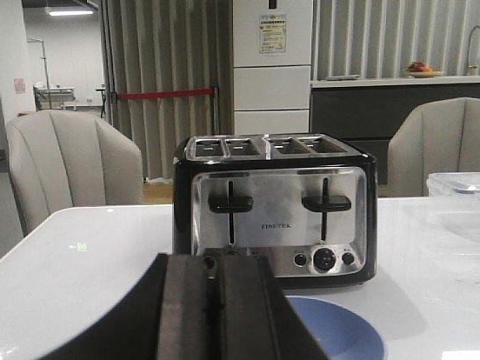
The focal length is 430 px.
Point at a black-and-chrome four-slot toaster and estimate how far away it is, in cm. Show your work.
Location: (275, 210)
Opposite edges: (173, 210), (376, 210)
Span in the image = 376 − 173 = 203 px
Real span ≈ 25.0 cm
Distance from the camera = focal length × real span ÷ span in the image = 430 × 25.0 ÷ 203 = 53.0 cm
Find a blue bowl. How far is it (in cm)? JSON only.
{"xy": [343, 343], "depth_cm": 40.1}
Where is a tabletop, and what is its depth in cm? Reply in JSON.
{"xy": [65, 288], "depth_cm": 57.9}
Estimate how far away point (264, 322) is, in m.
0.086
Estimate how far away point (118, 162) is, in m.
1.633
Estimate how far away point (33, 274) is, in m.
0.622
